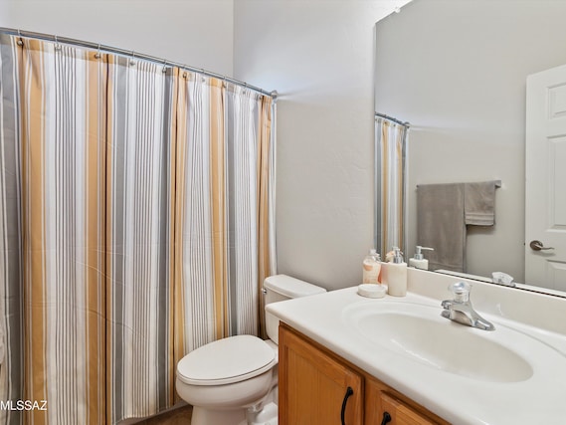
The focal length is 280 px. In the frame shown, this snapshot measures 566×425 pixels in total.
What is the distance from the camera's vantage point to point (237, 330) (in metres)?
1.65

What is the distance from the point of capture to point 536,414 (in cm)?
44

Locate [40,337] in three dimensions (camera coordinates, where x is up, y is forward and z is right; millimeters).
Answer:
(-539, 1165, -1044)

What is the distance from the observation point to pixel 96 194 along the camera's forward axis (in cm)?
127

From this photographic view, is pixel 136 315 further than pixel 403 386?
Yes

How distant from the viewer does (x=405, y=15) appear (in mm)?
1078

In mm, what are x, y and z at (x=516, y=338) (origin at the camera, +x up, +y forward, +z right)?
(-315, 695, 581)

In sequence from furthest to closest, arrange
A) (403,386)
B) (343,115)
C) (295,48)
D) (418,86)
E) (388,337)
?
1. (295,48)
2. (343,115)
3. (418,86)
4. (388,337)
5. (403,386)

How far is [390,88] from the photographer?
3.72 feet

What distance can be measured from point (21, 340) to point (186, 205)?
90 centimetres

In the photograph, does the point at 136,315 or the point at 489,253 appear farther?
the point at 136,315

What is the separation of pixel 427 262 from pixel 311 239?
60cm

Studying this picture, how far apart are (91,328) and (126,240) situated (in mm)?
430

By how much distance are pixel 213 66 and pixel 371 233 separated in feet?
5.96

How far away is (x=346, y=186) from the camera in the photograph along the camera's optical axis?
1.29 m

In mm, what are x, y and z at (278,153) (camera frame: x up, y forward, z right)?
(374, 1756, -33)

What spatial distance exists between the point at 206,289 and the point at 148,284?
0.30 m

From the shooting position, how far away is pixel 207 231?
1.53m

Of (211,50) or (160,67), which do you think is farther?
(211,50)

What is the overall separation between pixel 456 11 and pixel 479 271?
2.87ft

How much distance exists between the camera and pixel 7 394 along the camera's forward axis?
3.69 feet

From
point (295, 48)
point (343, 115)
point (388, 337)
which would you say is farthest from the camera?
point (295, 48)

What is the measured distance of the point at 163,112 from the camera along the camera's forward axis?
55.7 inches
